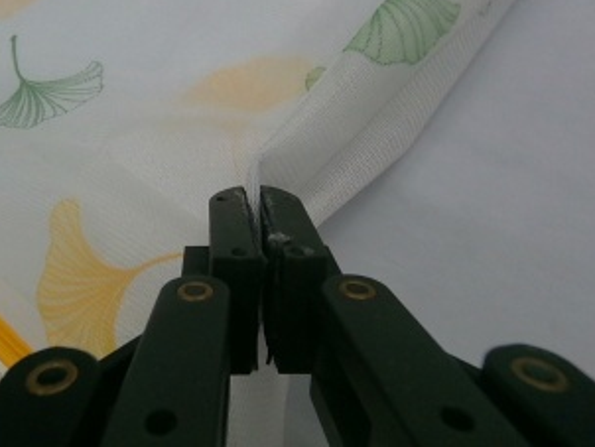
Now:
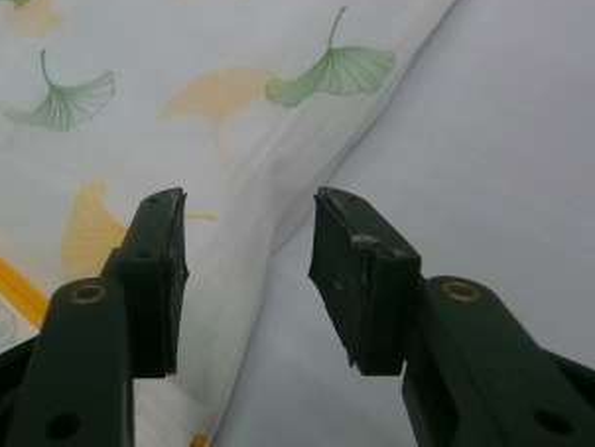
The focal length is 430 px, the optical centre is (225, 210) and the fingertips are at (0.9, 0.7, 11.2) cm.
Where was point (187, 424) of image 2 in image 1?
out of view
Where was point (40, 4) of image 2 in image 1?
out of view
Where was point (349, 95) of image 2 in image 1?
[390, 64]
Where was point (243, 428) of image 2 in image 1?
out of view
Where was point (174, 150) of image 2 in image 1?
[167, 155]
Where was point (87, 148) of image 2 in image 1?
[62, 154]
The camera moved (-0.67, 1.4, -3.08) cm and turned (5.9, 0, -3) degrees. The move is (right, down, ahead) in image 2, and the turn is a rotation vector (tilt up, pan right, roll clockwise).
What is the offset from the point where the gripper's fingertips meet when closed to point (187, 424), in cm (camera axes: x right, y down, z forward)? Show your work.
In image 1: out of view, so can't triangulate
Depth ≈ 14.2 cm
Right of the camera = (x - centre x) · depth / focal length = (187 - 225) · 14.2 / 430 = -1.3 cm
Down from the camera = (y - centre y) · depth / focal length = (424 - 210) · 14.2 / 430 = 7.1 cm
From the fingertips = (right, down, depth) - fingertips = (-1.3, 7.1, 14.2) - (0.9, 0.7, 11.2) = (-2.2, 6.4, 3.0) cm
Would the fingertips close on that exact spot? no
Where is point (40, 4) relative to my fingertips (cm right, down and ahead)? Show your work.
In image 1: out of view, so can't triangulate
Depth ≈ 25.1 cm
Right of the camera = (x - centre x) · depth / focal length = (40 - 225) · 25.1 / 430 = -10.8 cm
Down from the camera = (y - centre y) · depth / focal length = (4 - 210) · 25.1 / 430 = -12.0 cm
From the fingertips = (right, down, depth) - fingertips = (-10.8, -12.0, 25.1) - (0.9, 0.7, 11.2) = (-11.7, -12.7, 13.9) cm
Would the fingertips close on that exact spot? no
